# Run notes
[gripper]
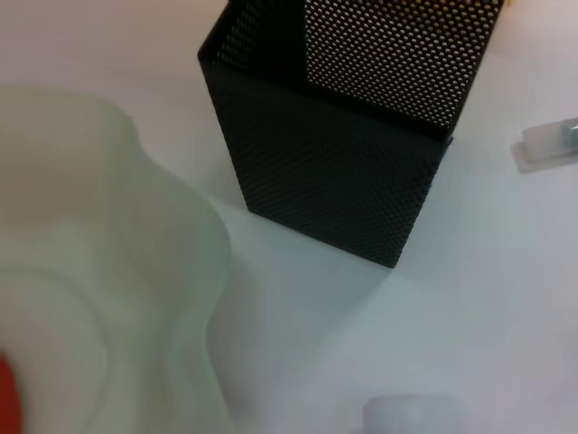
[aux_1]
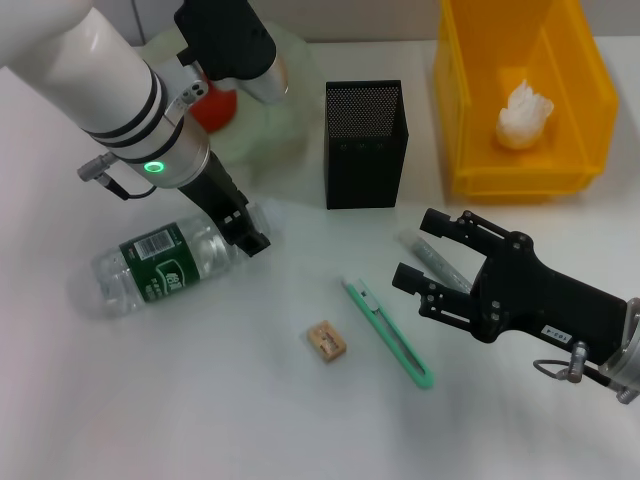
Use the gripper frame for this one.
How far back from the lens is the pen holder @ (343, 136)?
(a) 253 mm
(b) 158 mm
b
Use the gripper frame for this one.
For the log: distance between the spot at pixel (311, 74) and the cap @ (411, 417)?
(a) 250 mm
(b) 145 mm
b
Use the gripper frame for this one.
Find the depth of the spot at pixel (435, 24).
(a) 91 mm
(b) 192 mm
b
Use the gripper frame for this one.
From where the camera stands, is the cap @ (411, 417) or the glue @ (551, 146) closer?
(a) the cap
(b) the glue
a
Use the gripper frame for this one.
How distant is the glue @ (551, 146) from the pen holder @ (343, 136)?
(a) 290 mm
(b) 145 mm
b
